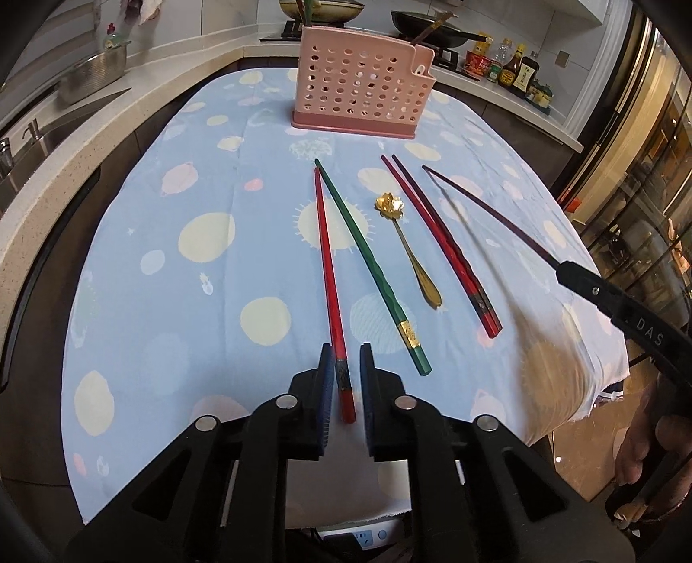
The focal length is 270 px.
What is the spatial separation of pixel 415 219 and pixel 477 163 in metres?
0.21

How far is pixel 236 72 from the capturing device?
1.382 ft

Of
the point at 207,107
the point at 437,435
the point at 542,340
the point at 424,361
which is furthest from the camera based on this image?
the point at 207,107

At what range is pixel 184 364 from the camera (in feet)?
0.46

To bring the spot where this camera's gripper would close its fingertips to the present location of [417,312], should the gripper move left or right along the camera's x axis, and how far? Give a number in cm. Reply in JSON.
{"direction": "right", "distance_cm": 5.2}

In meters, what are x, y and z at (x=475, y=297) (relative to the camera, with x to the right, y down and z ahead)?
(0.107, 0.013, 0.204)

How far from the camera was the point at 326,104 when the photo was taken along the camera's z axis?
291 millimetres

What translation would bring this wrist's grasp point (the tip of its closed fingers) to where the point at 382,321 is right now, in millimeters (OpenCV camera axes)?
(25, -7, 52)

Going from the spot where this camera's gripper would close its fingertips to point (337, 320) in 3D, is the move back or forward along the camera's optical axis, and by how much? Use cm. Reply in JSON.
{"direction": "forward", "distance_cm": 4.6}

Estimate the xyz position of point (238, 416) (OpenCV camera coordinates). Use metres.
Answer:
(-0.063, 0.079, 0.131)

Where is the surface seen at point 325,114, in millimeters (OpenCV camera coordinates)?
(-29, -221, 303)

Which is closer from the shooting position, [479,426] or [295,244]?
[479,426]

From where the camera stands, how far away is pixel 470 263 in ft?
0.76

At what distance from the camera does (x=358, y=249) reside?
214 millimetres

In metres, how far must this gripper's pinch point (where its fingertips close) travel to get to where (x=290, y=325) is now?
0.05

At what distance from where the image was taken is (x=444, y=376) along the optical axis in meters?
0.17

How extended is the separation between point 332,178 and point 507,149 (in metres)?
0.45

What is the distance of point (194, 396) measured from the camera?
13.1 cm

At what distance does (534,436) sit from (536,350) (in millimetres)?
78

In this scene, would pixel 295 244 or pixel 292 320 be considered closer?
pixel 292 320

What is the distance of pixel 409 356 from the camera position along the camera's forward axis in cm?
17.1

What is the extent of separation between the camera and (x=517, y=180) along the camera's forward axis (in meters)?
0.36

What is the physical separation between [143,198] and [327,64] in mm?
258

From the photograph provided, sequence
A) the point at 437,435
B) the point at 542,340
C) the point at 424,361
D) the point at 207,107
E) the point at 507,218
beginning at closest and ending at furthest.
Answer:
1. the point at 437,435
2. the point at 424,361
3. the point at 542,340
4. the point at 507,218
5. the point at 207,107

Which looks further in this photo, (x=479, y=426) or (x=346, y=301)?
(x=346, y=301)

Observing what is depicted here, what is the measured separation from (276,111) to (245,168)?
0.542ft

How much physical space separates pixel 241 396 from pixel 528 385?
21.5 cm
